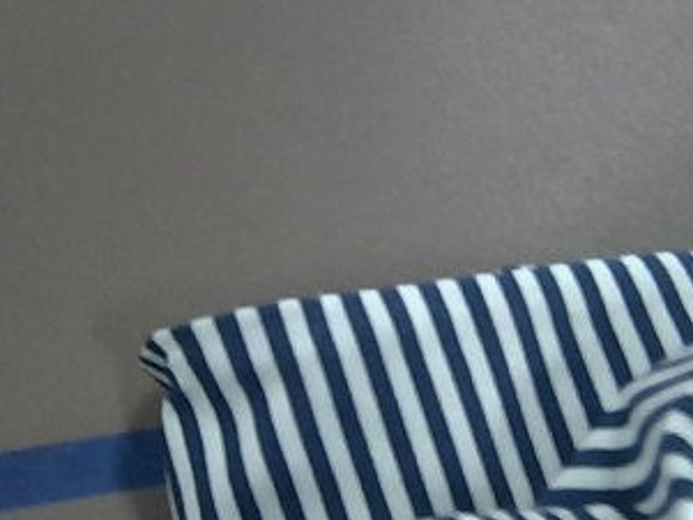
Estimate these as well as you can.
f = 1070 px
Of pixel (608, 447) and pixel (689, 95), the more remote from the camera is pixel (689, 95).
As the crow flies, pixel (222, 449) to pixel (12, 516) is 3.7 cm.
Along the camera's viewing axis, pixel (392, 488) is 17.1 cm out.
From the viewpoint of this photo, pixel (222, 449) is 17.3 cm away.
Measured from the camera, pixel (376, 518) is 16.8 cm away.
